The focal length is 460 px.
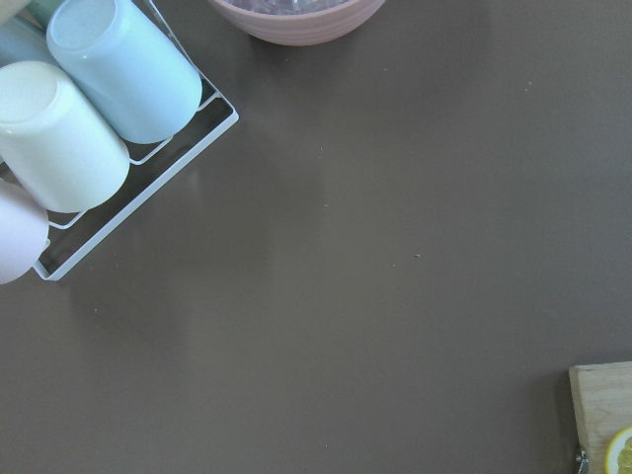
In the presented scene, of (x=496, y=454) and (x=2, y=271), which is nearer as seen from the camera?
(x=2, y=271)

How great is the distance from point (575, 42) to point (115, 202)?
440 millimetres

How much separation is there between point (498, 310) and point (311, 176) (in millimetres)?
196

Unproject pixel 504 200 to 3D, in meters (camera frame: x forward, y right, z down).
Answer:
(0.394, 0.161, -0.033)

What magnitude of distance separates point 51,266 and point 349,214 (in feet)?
0.896

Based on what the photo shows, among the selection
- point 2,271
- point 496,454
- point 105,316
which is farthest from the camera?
point 105,316

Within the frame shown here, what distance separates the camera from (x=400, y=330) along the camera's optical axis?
1.261ft

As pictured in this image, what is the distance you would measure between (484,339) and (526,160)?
0.158m

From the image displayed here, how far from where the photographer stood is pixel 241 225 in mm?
410

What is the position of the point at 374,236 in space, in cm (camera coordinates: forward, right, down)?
(39.8, 5.1, -0.3)

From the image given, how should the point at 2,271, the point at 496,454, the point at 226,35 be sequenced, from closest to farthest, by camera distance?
the point at 2,271, the point at 496,454, the point at 226,35

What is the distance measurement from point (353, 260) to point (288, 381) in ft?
0.380

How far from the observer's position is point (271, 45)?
435mm

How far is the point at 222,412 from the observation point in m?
0.386

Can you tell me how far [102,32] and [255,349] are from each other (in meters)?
0.259

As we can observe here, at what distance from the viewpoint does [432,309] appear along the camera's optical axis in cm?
38.5

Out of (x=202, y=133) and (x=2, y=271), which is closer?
(x=2, y=271)

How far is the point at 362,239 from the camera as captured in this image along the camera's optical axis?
0.399m

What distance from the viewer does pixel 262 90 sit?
0.429 m

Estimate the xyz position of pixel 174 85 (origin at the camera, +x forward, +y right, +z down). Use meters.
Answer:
(0.314, -0.097, -0.106)

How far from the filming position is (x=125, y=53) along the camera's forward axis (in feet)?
0.923

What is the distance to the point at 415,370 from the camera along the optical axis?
378 mm
